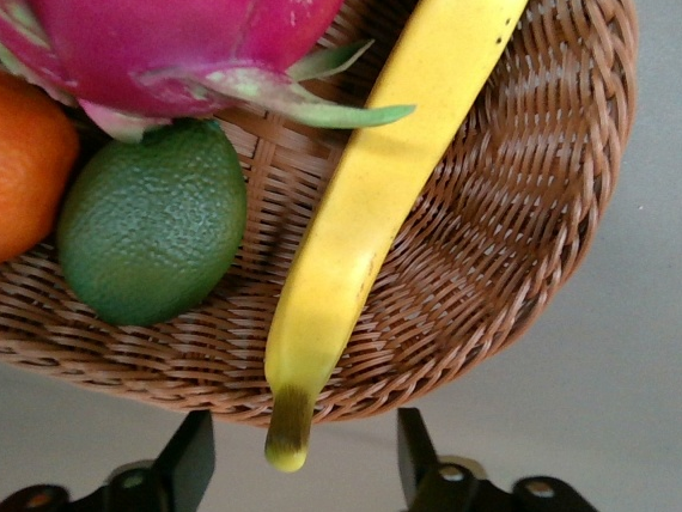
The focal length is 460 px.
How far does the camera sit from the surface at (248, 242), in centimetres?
Around 22.1 centimetres.
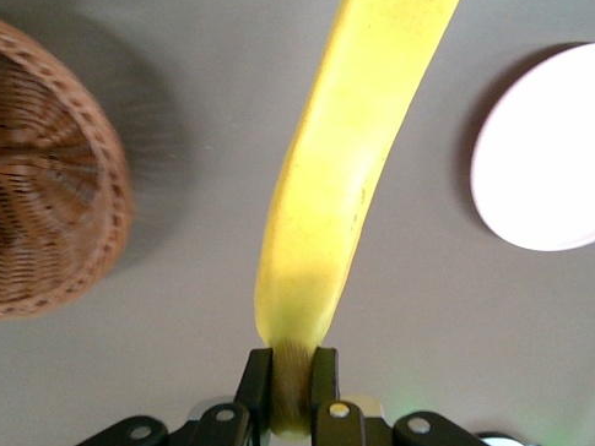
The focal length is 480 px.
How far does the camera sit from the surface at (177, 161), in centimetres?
Around 40.4 centimetres.
